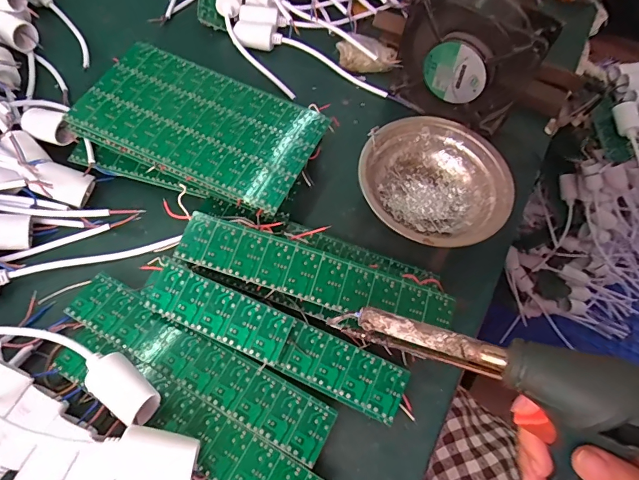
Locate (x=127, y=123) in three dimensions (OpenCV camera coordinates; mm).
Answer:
(-165, -99, 360)

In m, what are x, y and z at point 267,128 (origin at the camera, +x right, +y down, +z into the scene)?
(-0.045, -0.097, 0.371)

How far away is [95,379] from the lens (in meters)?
0.267

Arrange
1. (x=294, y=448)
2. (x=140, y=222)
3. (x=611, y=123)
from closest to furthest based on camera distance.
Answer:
(x=294, y=448), (x=140, y=222), (x=611, y=123)

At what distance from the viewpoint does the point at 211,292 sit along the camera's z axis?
0.307 meters

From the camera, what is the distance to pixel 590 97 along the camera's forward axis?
64.9cm

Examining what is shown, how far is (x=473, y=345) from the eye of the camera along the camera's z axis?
0.246 m

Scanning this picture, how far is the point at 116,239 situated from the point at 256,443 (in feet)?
0.655

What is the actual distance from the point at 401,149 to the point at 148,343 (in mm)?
276

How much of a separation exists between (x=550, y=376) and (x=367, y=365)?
4.67 inches

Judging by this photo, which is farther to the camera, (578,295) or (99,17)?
(578,295)

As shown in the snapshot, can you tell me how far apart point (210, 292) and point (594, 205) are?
685mm

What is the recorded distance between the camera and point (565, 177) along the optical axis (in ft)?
2.406

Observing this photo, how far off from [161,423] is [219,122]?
0.241 meters

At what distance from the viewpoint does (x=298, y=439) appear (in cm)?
28.3

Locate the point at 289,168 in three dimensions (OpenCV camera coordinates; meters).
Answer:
(-0.025, -0.059, 0.354)

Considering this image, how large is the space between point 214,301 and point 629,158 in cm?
64.1

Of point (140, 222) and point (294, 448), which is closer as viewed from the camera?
point (294, 448)

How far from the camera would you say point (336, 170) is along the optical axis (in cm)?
42.1

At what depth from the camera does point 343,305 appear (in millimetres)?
307

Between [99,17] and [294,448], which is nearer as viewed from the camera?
[294,448]

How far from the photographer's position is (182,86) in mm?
385

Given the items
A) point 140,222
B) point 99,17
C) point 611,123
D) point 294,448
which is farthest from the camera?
point 611,123
